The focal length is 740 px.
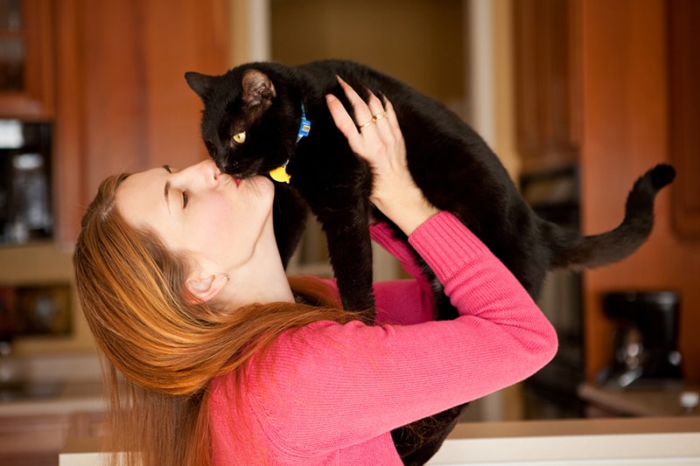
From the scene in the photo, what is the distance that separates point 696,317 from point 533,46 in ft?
4.03

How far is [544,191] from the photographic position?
2.89 m

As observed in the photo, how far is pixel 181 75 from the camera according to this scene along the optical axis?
2.62m

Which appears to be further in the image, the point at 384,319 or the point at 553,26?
the point at 553,26

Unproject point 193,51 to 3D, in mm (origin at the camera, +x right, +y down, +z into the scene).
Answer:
(-558, -651, 2637)

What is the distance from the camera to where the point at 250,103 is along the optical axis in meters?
1.25

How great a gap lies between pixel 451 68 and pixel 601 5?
103 inches

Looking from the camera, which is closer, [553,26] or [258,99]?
[258,99]

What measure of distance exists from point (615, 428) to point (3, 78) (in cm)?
231

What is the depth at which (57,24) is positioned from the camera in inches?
101

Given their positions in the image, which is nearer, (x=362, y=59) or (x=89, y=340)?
(x=89, y=340)

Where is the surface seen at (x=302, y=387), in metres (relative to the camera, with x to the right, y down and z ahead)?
(-0.05, 0.18, 0.85)

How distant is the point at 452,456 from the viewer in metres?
1.15

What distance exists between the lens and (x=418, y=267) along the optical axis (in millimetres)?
1184

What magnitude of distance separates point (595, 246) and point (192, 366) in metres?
0.71

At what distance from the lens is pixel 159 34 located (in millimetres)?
2627

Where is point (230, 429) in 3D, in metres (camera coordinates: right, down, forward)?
(-0.14, 0.24, 0.89)

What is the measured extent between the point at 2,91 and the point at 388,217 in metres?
1.94

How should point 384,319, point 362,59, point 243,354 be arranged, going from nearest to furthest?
1. point 243,354
2. point 384,319
3. point 362,59

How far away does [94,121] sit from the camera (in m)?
2.61

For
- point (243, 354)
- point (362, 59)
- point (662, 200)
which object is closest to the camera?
point (243, 354)

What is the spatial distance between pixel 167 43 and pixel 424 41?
291 cm

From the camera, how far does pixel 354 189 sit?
3.79 feet
